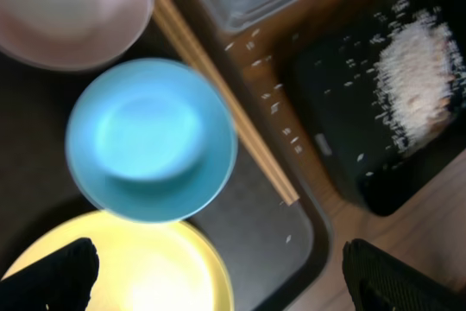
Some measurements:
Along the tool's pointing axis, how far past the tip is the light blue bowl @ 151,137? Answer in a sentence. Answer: The along-axis distance from the fingertips to the light blue bowl @ 151,137 works out to 15.7 cm.
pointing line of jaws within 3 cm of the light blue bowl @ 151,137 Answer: No
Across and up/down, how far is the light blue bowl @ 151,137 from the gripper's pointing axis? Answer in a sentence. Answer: Aligning the claw with the light blue bowl @ 151,137 in the gripper's frame takes 5.7 cm to the left and 2.2 cm down.
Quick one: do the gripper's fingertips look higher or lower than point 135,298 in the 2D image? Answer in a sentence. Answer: In the 2D image, the gripper's fingertips appear higher than point 135,298.
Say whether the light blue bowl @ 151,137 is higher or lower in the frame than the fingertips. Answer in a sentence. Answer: The light blue bowl @ 151,137 is higher in the frame.
